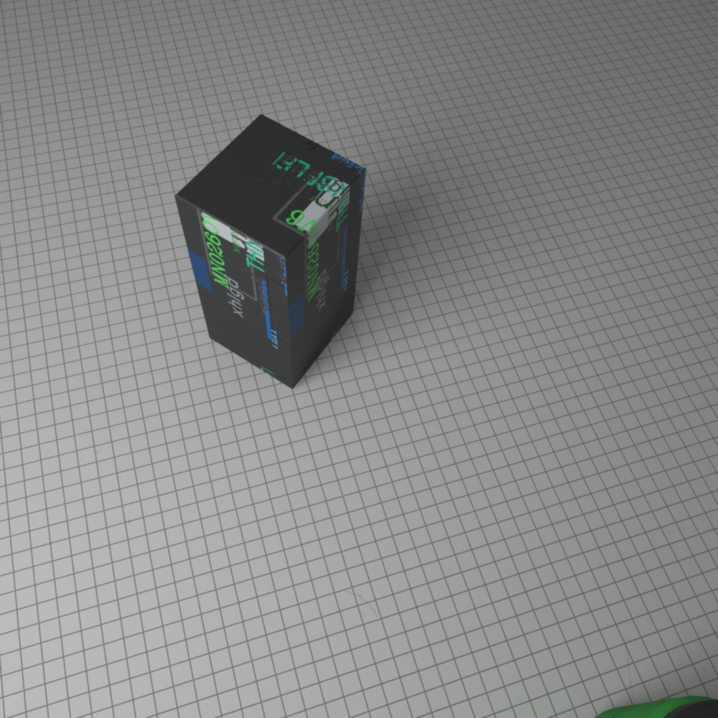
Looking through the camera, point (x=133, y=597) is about 38.2 cm away.
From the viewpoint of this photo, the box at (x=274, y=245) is 33.2 cm away.
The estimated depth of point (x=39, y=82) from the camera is 56.5 cm.
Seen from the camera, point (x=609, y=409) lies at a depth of 45.3 cm.
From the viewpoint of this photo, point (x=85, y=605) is 37.9 cm away.
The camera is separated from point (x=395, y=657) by 37.5 cm.
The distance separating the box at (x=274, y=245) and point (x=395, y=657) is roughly 22.0 cm.
